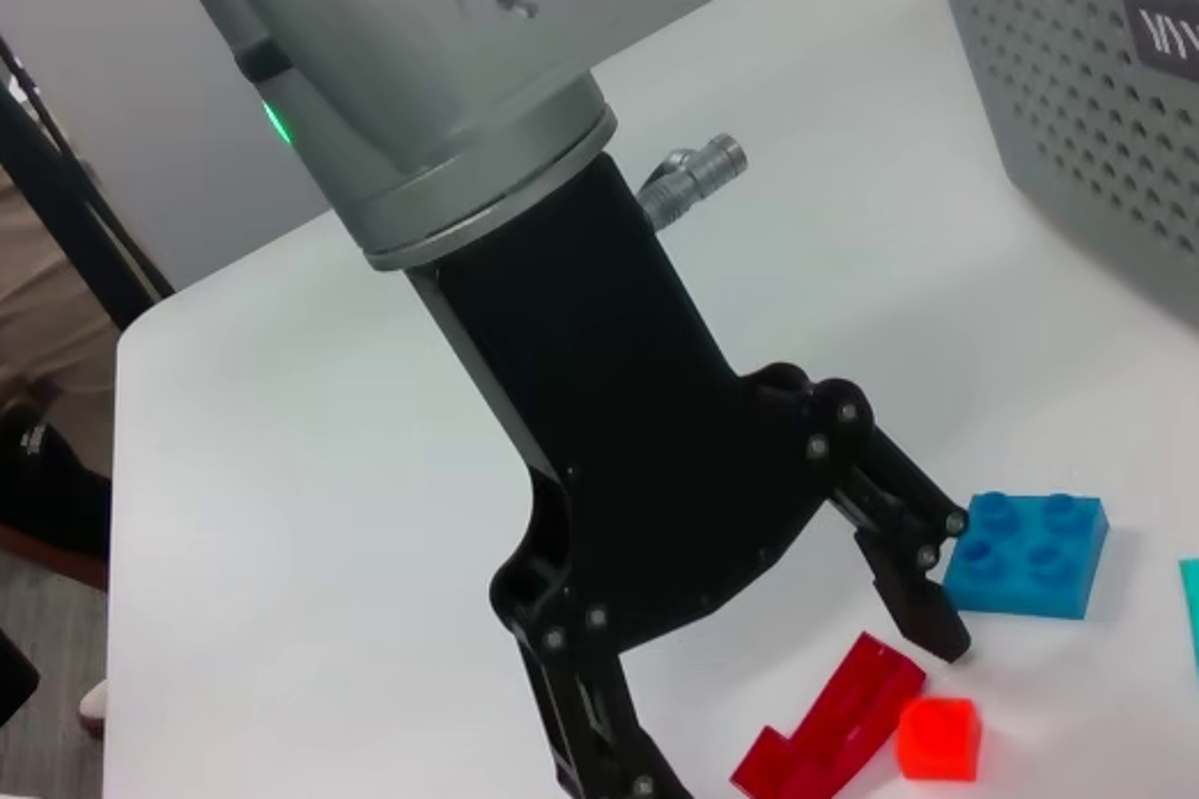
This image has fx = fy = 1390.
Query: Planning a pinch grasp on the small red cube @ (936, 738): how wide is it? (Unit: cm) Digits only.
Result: 1.7
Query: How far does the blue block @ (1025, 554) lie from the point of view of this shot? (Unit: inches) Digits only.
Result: 13.2
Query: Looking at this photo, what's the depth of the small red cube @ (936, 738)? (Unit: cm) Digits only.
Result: 31.0
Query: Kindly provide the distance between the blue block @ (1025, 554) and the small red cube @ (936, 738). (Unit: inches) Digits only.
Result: 2.1
